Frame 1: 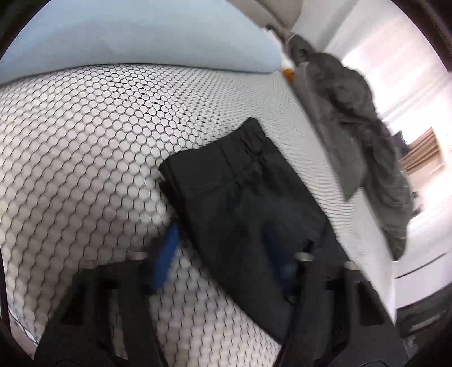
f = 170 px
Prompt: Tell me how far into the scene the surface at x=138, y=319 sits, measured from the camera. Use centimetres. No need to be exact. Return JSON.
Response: {"result_cm": 4}

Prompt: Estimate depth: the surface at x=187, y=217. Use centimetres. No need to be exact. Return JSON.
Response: {"result_cm": 12}

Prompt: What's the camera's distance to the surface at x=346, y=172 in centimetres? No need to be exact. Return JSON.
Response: {"result_cm": 44}

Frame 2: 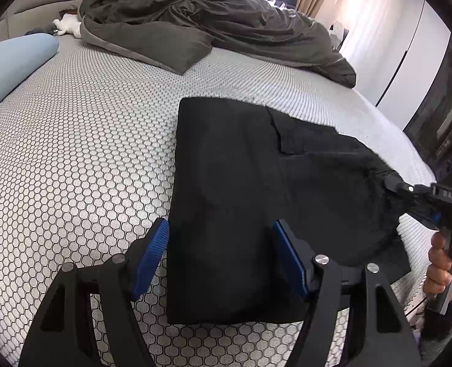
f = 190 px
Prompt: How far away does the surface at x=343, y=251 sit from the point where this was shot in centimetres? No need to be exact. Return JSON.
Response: {"result_cm": 15}

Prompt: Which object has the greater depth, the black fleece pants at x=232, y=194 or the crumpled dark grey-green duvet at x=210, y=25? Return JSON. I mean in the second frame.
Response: {"result": "crumpled dark grey-green duvet"}

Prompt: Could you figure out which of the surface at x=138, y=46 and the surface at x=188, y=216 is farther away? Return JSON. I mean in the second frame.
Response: {"result": "surface at x=138, y=46"}

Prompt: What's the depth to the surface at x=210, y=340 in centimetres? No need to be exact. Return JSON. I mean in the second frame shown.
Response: {"result_cm": 11}

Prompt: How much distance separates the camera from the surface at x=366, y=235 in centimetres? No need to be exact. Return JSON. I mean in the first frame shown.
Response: {"result_cm": 41}

